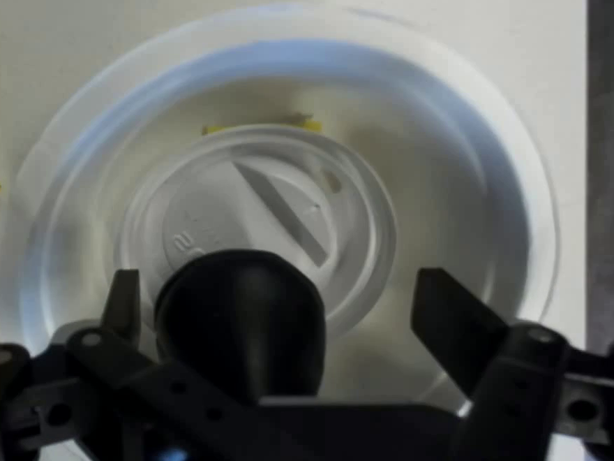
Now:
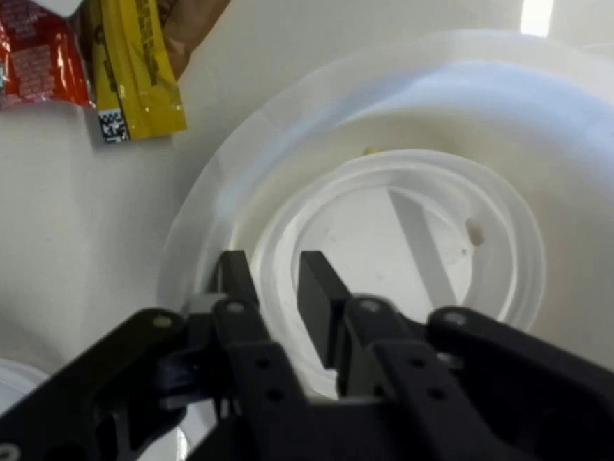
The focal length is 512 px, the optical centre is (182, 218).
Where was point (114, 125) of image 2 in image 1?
out of view
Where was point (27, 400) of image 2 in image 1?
on the gripper
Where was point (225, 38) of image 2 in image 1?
[7, 84]
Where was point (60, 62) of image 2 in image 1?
out of view
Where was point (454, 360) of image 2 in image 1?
on the gripper
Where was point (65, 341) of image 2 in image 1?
out of view
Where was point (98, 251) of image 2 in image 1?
out of view
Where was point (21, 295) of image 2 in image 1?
out of view
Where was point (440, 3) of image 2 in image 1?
out of view
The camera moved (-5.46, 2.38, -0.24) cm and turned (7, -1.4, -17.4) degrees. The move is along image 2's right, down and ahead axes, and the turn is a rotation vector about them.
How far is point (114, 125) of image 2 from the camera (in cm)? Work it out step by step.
Same point in image 1: out of view, so can't triangulate
Estimated depth: about 17.3 cm
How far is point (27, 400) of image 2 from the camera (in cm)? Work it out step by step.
Same point in image 1: it moves with the camera, so can't triangulate
Estimated depth: about 9.4 cm
